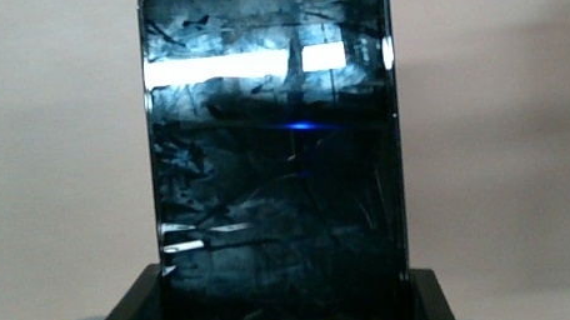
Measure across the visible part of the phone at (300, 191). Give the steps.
True size ≈ 7.0 cm
Endpoints: (155, 202), (402, 184)
Size in pixels = sqrt((402 - 155)^2 + (202 - 184)^2) = 248 px
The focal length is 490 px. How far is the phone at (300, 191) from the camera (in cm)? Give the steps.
Depth = focal length * true size / size in pixels = 490 * 7.0 / 248 = 13.8 cm
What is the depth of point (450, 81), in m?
0.367
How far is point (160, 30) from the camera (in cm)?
13.6
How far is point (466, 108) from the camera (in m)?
0.370
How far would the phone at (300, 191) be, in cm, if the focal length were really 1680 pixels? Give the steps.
Depth = focal length * true size / size in pixels = 1680 * 7.0 / 248 = 47.4 cm
